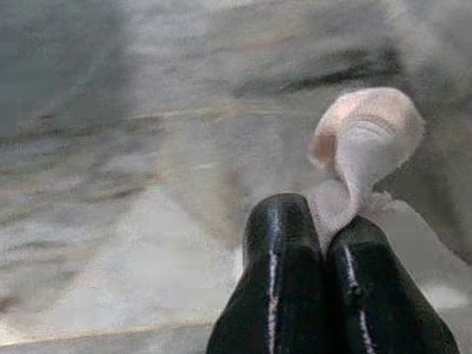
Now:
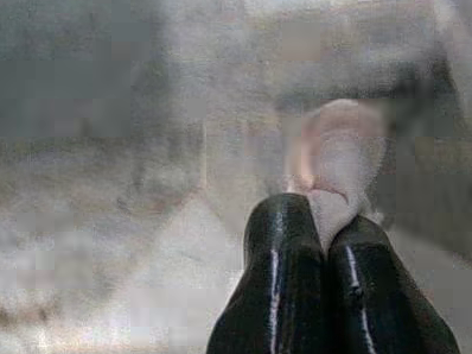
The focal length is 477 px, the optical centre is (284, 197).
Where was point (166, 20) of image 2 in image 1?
[126, 15]
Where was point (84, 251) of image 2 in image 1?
[44, 240]
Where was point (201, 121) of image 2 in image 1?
[160, 110]
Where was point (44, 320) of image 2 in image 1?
[3, 310]
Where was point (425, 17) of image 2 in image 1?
[376, 7]
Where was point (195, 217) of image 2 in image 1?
[156, 204]
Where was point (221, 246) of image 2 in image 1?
[181, 230]
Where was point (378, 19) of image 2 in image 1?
[332, 10]
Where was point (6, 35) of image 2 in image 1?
out of view
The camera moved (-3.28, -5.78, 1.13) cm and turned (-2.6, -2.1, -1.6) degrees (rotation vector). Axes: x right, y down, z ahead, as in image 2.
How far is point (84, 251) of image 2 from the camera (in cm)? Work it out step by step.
In image 1: (44, 240)
Lens distortion: small
Without the rotation = (44, 240) rotated by (2.6, 2.1, 1.6) degrees = (65, 211)
Disparity in y = 211 − 251 = -40 px
Pixels from centre = 211 − 197 = 14 px
Depth = (focal length × move down − pixels from centre × move ahead) / disparity = (477 × (-5.78) − 14 × 1.13) / (-40) = (-2757.06 − 15.82) / (-40) = -2772.88 / (-40) = 69.3 cm
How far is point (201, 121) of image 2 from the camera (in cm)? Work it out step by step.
In image 1: (160, 110)
Lens distortion: small
Without the rotation = (160, 110) rotated by (2.6, 2.1, 1.6) degrees = (180, 85)
Disparity in y = 85 − 121 = -36 px
Pixels from centre = 85 − 197 = -112 px
Depth = (focal length × move down − pixels from centre × move ahead) / disparity = (477 × (-5.78) − (-112) × 1.13) / (-36) = (-2757.06 − (-126.56)) / (-36) = -2630.5 / (-36) = 73.1 cm
